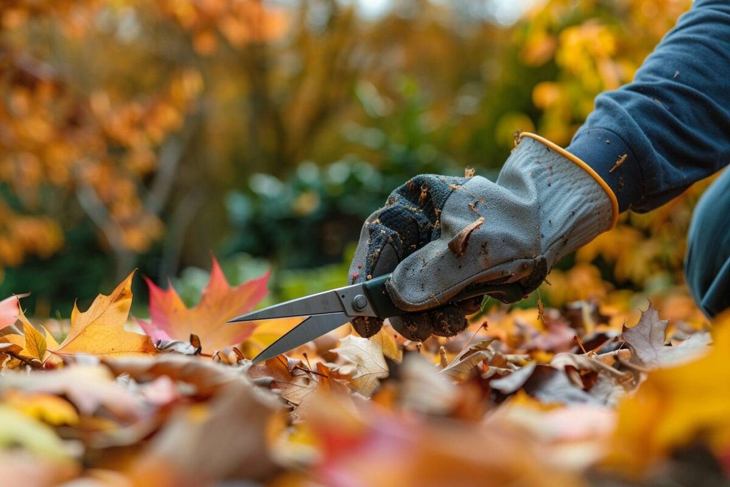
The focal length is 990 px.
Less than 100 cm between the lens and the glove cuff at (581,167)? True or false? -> True.
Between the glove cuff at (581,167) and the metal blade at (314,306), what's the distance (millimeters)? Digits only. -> 218
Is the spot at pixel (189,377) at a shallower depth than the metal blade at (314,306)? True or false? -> True.
